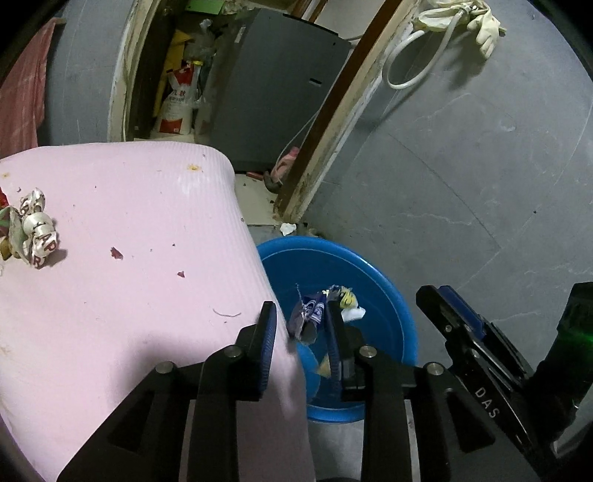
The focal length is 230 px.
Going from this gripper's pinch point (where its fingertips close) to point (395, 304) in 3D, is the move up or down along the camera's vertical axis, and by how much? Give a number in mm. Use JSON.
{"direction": "down", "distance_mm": 52}

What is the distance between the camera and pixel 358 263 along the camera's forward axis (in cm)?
36.9

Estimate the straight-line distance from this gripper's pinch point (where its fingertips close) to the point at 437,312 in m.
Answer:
0.097

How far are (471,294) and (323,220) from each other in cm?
68.6

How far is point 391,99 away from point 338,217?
20.79 inches

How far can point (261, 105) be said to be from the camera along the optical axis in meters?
0.865

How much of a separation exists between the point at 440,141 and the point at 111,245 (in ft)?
2.481

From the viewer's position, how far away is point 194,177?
19.4 cm

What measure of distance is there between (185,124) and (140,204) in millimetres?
1442

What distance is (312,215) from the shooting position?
3.360ft

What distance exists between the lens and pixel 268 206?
1.078m

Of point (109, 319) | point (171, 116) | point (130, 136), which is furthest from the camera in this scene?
point (171, 116)

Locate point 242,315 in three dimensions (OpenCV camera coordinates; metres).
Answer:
(-0.032, 0.039, 0.128)

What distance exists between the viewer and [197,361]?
0.098 m

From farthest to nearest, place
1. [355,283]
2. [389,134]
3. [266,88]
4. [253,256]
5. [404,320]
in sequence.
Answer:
[266,88] > [389,134] > [355,283] > [404,320] > [253,256]

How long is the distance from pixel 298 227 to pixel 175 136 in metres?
1.022

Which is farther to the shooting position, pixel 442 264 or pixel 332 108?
pixel 332 108

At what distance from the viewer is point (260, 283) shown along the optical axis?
15.1 cm

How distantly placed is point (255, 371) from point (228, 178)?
20.9 centimetres

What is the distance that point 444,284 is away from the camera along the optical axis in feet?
1.811

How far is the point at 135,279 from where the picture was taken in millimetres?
110

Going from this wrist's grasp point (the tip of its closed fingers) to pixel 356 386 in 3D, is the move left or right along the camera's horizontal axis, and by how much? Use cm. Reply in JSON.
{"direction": "right", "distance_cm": 2.0}

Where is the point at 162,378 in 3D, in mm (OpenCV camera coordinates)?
(-47, 44, 59)

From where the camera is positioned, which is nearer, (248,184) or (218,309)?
(218,309)

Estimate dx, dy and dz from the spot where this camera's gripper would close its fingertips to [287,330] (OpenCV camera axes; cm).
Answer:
(-0.6, 1.6, 0.5)

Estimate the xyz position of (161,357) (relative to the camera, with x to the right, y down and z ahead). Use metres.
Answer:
(-0.069, 0.055, 0.091)

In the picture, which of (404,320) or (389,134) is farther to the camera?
(389,134)
